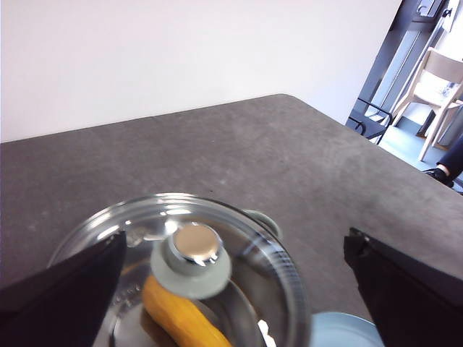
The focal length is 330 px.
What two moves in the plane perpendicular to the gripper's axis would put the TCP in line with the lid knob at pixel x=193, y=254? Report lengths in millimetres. You'd move 36 millimetres left and 85 millimetres down.
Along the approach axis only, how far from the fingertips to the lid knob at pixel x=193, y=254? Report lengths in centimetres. Still 11.5 centimetres.
